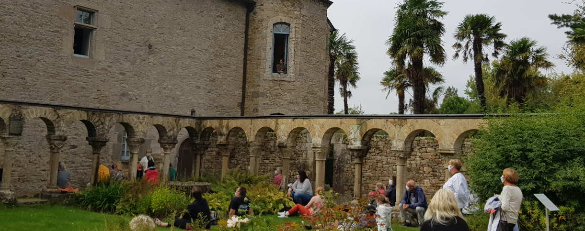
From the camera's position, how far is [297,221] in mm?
10255

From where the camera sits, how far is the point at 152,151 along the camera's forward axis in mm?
17054

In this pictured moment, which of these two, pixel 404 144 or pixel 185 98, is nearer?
pixel 404 144

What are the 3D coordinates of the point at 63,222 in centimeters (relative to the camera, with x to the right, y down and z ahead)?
(-403, 189, 910)

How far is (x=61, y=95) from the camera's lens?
48.1 ft

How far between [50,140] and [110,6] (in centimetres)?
551

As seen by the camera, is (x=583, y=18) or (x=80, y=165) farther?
(x=583, y=18)

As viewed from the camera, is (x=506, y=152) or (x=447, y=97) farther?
(x=447, y=97)

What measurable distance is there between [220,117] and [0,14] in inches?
254

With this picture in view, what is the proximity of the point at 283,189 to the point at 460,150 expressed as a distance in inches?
199

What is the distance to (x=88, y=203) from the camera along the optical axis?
443 inches

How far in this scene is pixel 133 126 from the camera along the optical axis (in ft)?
44.2

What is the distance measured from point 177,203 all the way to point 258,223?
466 cm

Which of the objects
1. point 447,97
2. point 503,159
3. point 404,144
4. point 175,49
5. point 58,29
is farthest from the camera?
point 447,97

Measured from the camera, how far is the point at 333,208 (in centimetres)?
638

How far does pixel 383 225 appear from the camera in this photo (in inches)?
357

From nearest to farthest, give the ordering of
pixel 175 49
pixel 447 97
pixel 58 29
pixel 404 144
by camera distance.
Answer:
pixel 404 144, pixel 58 29, pixel 175 49, pixel 447 97

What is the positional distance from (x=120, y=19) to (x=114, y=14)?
0.23 meters

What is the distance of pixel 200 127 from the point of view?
1595 cm

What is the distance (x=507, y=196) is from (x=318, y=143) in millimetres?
7177

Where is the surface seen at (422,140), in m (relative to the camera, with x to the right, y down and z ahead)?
(4.38, 0.86, 17.24)

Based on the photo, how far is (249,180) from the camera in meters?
14.0

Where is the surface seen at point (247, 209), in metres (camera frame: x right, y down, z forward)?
(-0.76, 1.59, 8.65)
